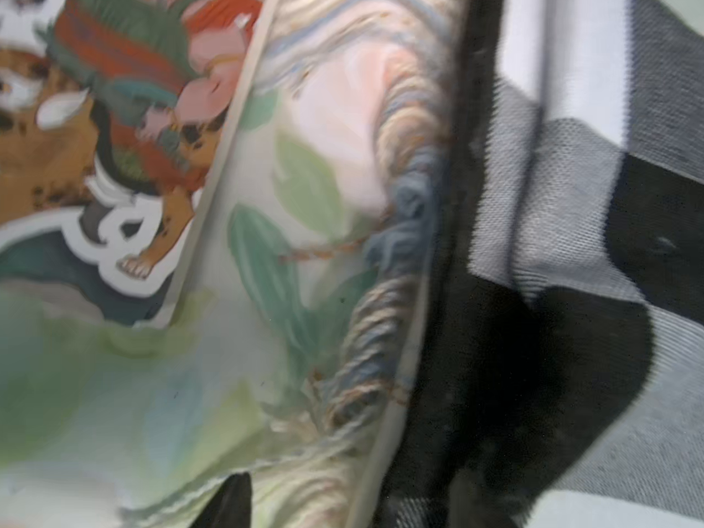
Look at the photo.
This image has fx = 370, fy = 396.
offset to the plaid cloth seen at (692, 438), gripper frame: 137 mm to the right, 36 mm down, 41 mm forward
